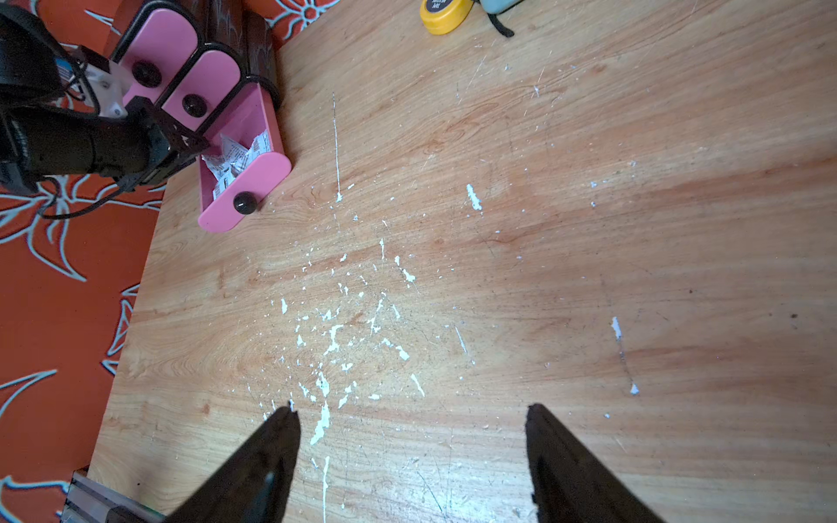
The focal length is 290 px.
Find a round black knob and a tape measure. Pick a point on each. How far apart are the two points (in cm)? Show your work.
Round black knob: at (146, 73), depth ≈ 40.9 cm
Tape measure: at (440, 17), depth ≈ 32.2 cm
Difference in the image plane ≈ 40.2 cm
Depth difference = 40.9 − 32.2 = 8.7 cm
Total distance = √(difference in the image plane² + depth difference²) = √(40.2² + 8.7²) = 41.1 cm
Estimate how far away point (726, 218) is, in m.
0.173
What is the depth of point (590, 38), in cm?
24.4
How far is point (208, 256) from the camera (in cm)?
47.6
